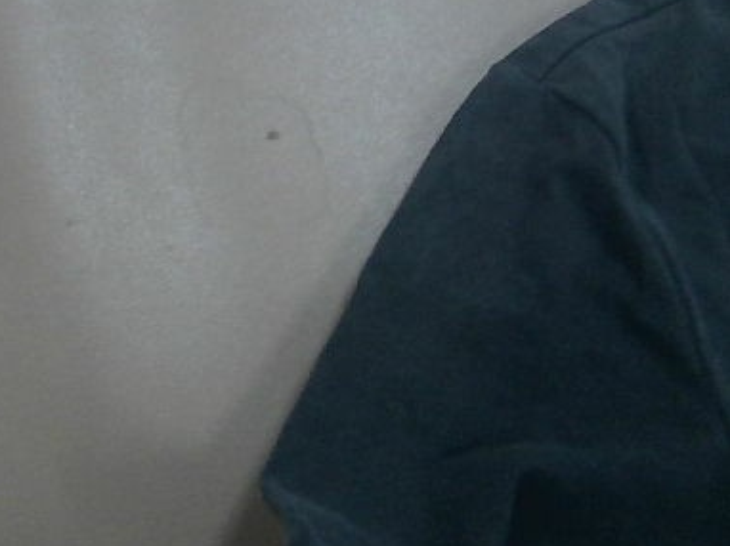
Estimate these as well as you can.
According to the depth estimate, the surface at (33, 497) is 19.8 centimetres from the camera.
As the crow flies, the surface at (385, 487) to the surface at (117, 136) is 11.5 centimetres.
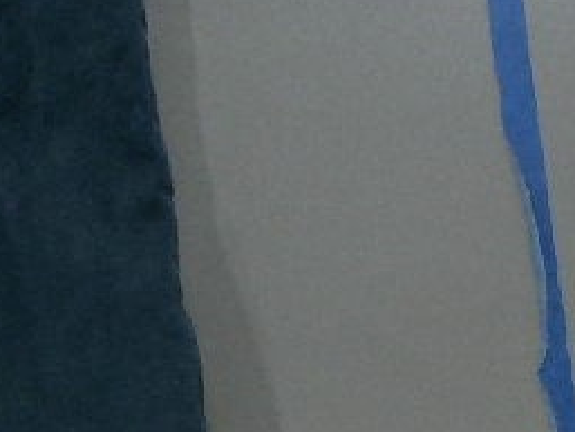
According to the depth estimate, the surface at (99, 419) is 27.9 centimetres from the camera.
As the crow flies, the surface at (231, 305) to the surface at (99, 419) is 4.4 centimetres.
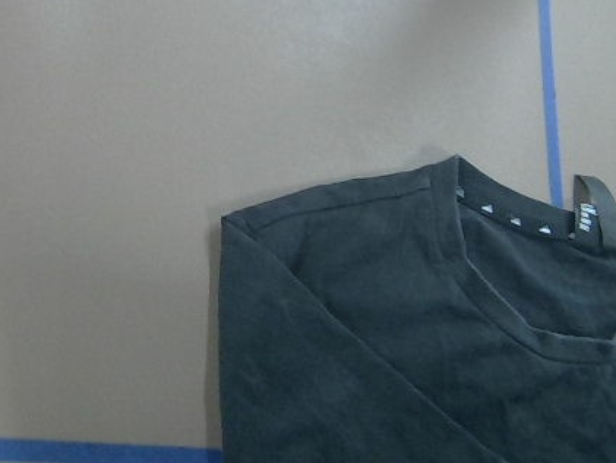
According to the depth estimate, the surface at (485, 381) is 39.4 centimetres from the camera.
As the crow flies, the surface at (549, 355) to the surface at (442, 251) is 9.0 centimetres.
